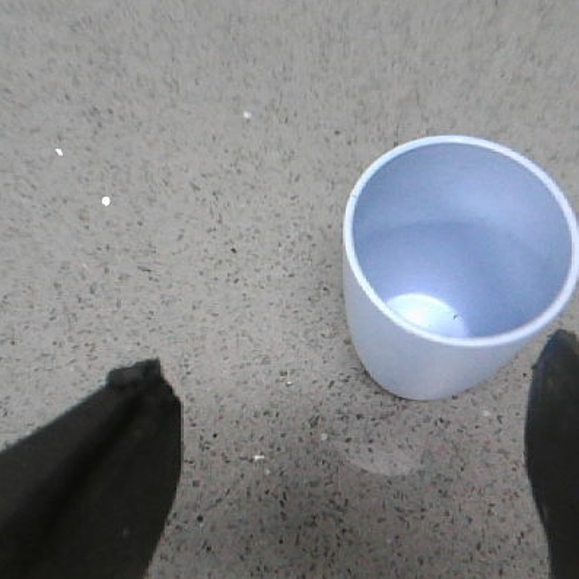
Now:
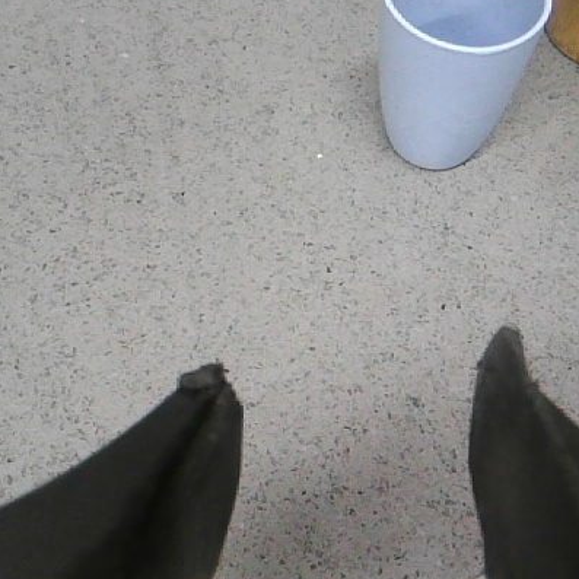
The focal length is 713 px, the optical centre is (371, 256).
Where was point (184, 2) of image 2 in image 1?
[530, 98]
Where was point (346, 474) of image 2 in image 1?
out of view
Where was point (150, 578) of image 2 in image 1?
on the gripper
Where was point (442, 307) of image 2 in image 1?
out of view
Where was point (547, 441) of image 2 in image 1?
on the gripper
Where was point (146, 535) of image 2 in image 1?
on the gripper
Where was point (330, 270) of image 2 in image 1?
out of view
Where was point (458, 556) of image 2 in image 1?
out of view
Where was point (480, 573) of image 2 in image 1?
out of view
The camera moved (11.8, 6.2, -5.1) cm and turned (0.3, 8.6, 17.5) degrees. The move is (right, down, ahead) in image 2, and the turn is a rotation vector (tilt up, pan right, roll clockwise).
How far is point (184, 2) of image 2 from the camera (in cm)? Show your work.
Same point in image 1: (530, 98)
Lens distortion: small
Without the rotation = (530, 98) rotated by (-0.3, -8.6, -17.5) degrees = (369, 81)
Shift in x = 369 - 184 = 185 px
Pixels from centre = 369 - 371 = -2 px
Depth = (focal length * move right - pixels from centre * move ahead) / shift = (713 * 11.8 - (-2) * (-5.1)) / 185 = (8413.4 - 10.2) / 185 = 8403.2 / 185 = 45.4 cm
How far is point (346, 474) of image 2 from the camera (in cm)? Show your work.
Same point in image 1: out of view, so can't triangulate
Estimated depth ~ 32.0 cm
